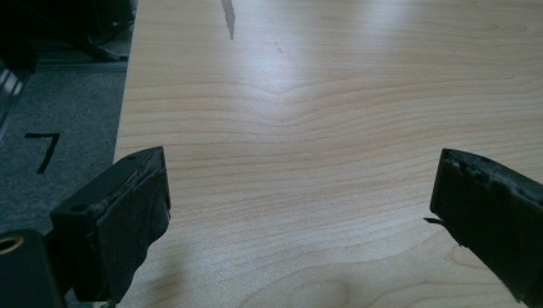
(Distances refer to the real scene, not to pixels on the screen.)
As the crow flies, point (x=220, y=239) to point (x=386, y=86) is 15.7 centimetres.
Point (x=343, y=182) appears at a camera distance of 13.5 centimetres.
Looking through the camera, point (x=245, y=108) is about 15.7 centimetres away.
